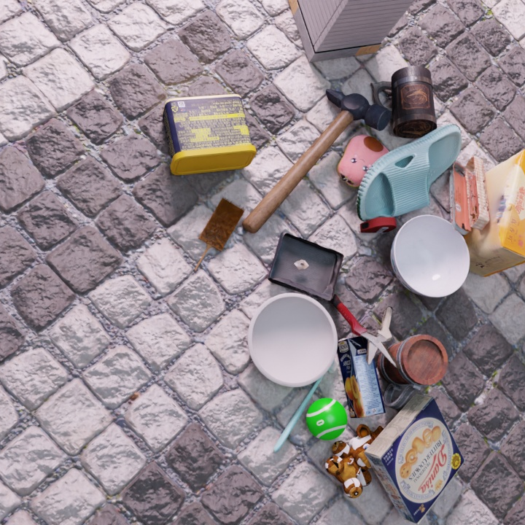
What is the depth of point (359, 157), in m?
1.16
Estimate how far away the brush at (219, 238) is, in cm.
109.2
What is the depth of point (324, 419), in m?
1.03
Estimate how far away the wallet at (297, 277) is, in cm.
112.4
